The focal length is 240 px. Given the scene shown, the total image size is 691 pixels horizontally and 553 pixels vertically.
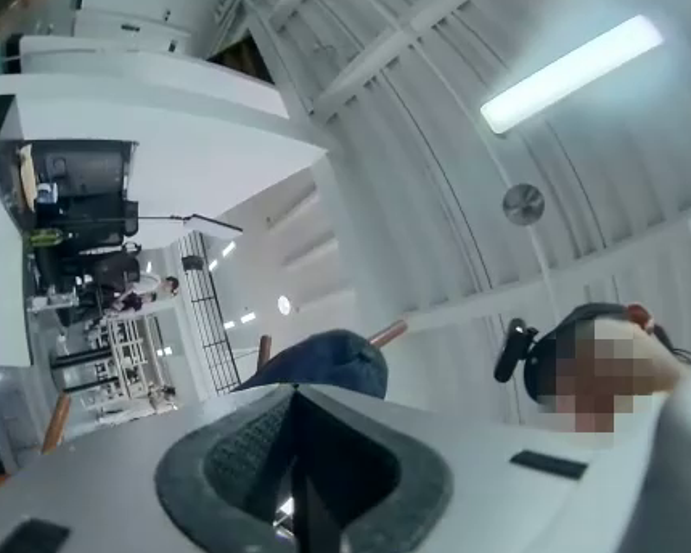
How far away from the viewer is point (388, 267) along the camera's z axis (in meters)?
2.01

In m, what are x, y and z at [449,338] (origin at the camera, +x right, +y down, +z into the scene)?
(0.797, 0.468, 1.833)

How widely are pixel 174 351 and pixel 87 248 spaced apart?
4.87 m

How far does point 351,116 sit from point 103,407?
6.14 meters

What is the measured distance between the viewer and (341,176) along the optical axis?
192.3 centimetres

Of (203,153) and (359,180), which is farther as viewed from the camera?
(359,180)

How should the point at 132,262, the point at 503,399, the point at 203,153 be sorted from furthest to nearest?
the point at 132,262 > the point at 503,399 > the point at 203,153

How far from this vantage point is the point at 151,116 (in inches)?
33.32

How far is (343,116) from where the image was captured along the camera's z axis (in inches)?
80.40

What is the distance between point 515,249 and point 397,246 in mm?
844

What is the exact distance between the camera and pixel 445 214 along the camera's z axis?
67.17 inches

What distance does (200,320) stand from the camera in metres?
5.64

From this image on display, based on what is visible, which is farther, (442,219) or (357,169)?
(357,169)

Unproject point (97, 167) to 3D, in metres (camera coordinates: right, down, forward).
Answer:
(-1.640, -0.743, 1.016)

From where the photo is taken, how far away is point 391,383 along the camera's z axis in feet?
6.10

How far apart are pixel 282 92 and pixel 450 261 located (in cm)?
226.7

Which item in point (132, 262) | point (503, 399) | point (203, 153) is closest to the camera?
point (203, 153)

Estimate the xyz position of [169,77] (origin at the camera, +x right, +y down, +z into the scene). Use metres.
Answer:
(-1.365, -1.665, 1.295)

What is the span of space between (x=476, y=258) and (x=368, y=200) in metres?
0.96

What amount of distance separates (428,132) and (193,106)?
5.240 ft

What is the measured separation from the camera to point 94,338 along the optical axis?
3319mm

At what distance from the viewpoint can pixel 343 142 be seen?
2095mm
